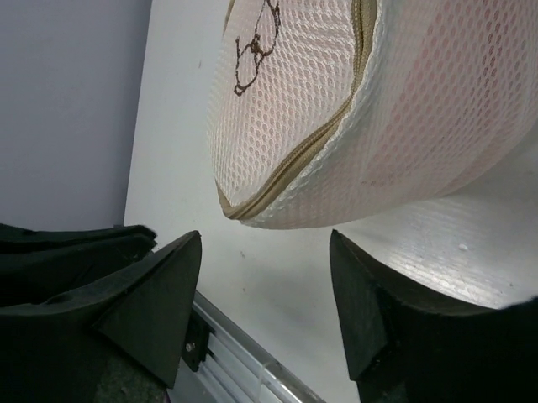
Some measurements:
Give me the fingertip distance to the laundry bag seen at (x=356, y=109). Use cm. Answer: 7.4 centimeters
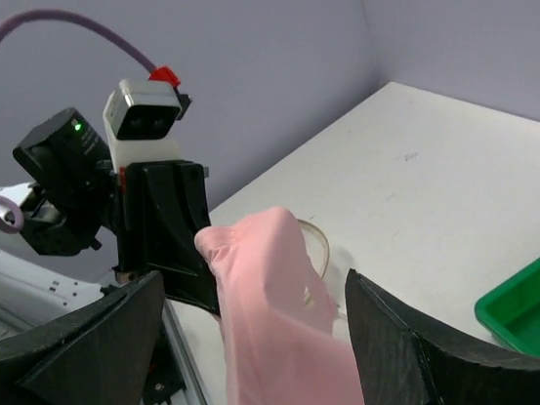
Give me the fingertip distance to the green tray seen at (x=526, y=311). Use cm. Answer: 43.9 centimeters
